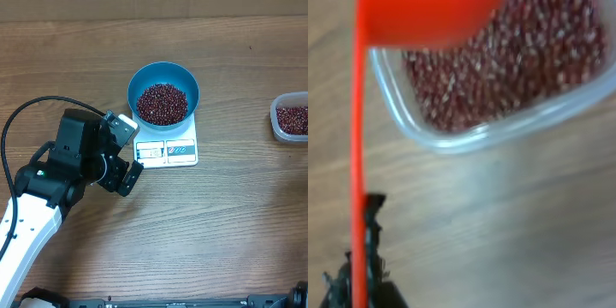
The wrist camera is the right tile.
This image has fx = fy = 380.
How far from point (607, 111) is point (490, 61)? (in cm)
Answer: 9.5 centimeters.
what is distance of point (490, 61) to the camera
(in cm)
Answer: 29.2 centimeters.
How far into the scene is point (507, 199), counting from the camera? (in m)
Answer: 0.323 meters.
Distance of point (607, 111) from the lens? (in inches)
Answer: 12.2 inches.
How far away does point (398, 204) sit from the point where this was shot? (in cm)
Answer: 33.5 centimeters.
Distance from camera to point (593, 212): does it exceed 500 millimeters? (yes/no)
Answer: No.
